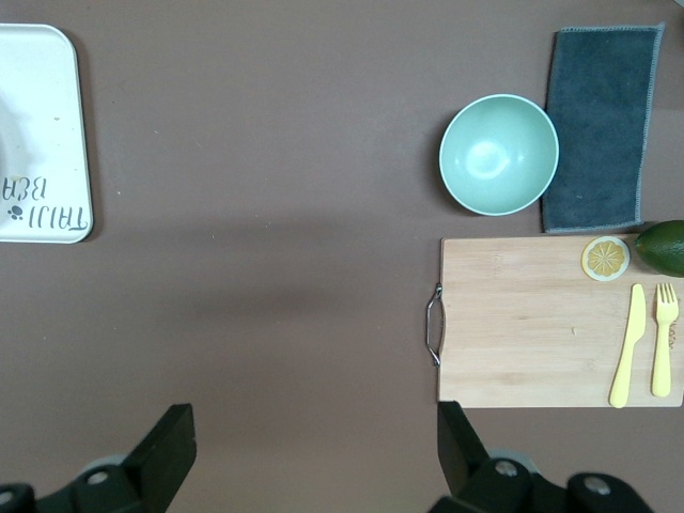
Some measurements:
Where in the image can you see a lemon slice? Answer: <606, 258>
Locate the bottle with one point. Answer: I can't spot any bottle.
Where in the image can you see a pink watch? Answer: I can't answer that: there isn't a pink watch in the photo.
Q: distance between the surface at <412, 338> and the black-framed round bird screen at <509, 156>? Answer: I can't answer that: there isn't a black-framed round bird screen in the photo.
